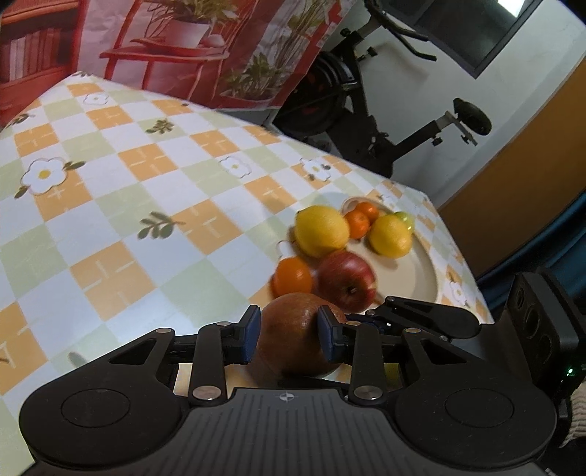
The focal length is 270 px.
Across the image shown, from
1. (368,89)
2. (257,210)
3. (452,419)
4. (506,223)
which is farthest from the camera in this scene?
(368,89)

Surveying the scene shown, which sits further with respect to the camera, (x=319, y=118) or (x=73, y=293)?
(x=319, y=118)

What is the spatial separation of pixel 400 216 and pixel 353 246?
103 mm

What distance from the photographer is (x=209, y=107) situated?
0.923 m

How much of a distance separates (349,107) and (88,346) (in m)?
1.418

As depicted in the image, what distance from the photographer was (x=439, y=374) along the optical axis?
0.062 metres

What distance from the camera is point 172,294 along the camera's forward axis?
0.207 meters

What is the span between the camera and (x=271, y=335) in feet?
0.508

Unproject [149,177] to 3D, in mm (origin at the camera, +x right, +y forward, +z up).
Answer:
(-148, 262, 76)

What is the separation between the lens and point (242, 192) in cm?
32.0

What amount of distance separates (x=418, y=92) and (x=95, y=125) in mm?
1497

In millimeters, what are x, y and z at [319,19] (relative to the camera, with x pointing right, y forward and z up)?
(136, 840, 950)

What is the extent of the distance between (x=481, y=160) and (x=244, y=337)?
1.571 metres

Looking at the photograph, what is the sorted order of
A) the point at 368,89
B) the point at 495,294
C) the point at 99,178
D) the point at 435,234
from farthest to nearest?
the point at 368,89 → the point at 495,294 → the point at 435,234 → the point at 99,178

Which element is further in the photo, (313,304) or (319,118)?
(319,118)

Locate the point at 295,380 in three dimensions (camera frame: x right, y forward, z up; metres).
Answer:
(0.005, 0.153, -0.081)

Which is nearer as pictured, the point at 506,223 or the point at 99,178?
the point at 99,178

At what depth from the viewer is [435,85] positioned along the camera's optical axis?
1116 millimetres

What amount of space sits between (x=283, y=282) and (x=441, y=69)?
1511 millimetres

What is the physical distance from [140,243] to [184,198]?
7.6cm

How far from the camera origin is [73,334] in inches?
5.69

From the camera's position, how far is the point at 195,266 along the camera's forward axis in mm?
233

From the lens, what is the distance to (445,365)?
66 millimetres
